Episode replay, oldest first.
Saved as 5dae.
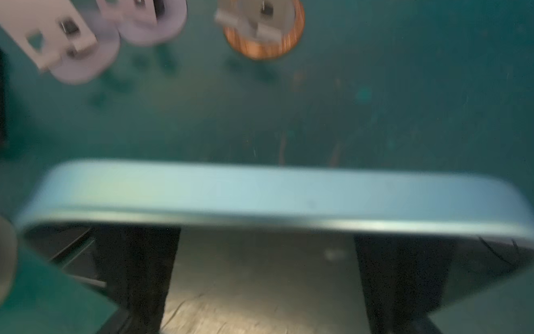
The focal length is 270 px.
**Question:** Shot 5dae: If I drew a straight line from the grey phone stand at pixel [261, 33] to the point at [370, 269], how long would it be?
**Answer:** 23.0 cm

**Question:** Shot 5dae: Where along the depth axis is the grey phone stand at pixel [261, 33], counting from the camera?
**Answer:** 24.7 cm

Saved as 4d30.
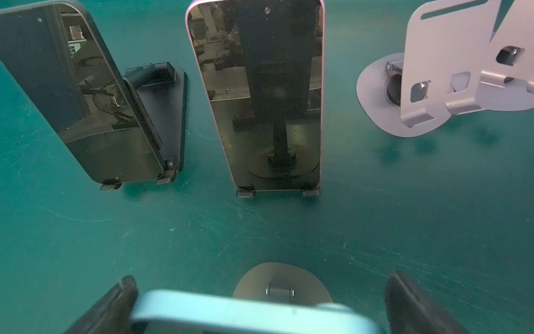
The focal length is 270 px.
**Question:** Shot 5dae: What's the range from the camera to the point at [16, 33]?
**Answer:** 21.6 cm

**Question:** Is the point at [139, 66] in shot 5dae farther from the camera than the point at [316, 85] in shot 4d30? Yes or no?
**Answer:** yes

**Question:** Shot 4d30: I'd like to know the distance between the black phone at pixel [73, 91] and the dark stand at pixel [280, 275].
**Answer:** 20.1 cm

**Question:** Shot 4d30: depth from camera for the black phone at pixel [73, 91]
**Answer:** 18.0 cm

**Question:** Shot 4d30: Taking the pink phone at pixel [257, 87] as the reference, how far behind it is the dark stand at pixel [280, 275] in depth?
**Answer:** 7.0 cm

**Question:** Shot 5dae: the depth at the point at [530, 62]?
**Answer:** 28.8 cm

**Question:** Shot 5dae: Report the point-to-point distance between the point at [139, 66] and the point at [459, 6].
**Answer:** 36.4 cm

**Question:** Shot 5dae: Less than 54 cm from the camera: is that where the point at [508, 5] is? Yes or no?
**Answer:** yes

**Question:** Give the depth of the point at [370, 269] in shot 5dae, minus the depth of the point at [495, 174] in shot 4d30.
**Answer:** -16.1 cm

